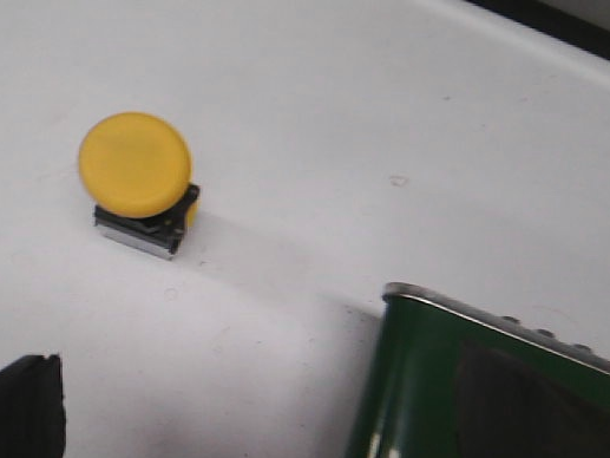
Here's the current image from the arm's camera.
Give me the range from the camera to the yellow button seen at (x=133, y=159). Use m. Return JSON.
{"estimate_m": 0.201}

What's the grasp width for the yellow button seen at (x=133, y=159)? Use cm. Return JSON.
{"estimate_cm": 3.8}

